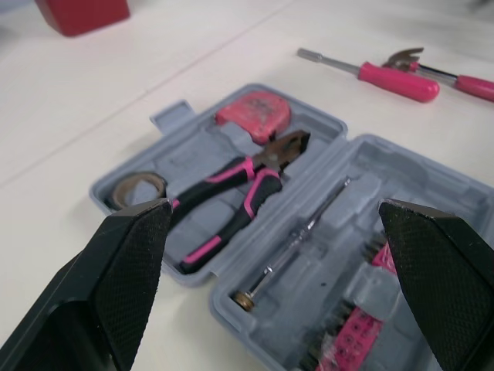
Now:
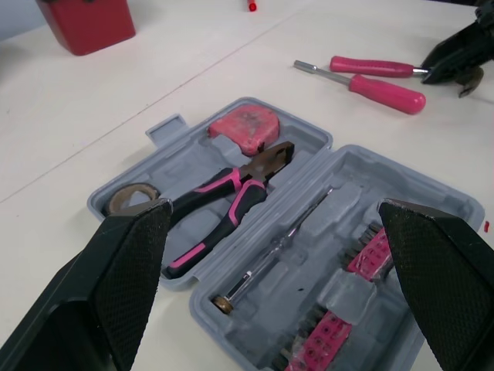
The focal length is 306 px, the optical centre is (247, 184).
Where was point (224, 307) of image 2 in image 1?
[245, 304]
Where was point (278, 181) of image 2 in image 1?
[293, 171]
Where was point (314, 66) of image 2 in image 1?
[320, 55]
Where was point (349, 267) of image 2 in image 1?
[375, 260]
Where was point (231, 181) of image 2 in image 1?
[244, 170]
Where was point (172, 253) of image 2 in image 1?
[185, 247]
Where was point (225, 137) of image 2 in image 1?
[235, 124]
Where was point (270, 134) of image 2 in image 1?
[282, 121]
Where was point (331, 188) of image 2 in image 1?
[348, 179]
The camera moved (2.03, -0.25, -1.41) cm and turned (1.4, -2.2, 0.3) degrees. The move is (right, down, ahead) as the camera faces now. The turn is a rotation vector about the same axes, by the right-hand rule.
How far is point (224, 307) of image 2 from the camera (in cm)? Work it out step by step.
Match in image 1: (245, 304)
Lens distortion: small
Without the rotation = (245, 304) rotated by (-1.4, 2.2, -0.3) degrees = (257, 313)
Shift in x = 257 − 224 = 33 px
Pixels from centre = 257 − 247 = 10 px
Depth = (focal length × move right − pixels from centre × move ahead) ÷ shift = (306 × 2.03 − 10 × (-1.41)) ÷ 33 = (621.18 − (-14.1)) ÷ 33 = 635.28 ÷ 33 = 19.3 cm
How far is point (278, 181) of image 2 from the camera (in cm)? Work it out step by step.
Match in image 1: (293, 171)
Lens distortion: small
Without the rotation = (293, 171) rotated by (-1.4, 2.2, -0.3) degrees = (305, 178)
Shift in x = 305 − 278 = 27 px
Pixels from centre = 305 − 247 = 58 px
Depth = (focal length × move right − pixels from centre × move ahead) ÷ shift = (306 × 2.03 − 58 × (-1.41)) ÷ 27 = (621.18 − (-81.78)) ÷ 27 = 702.96 ÷ 27 = 26.0 cm
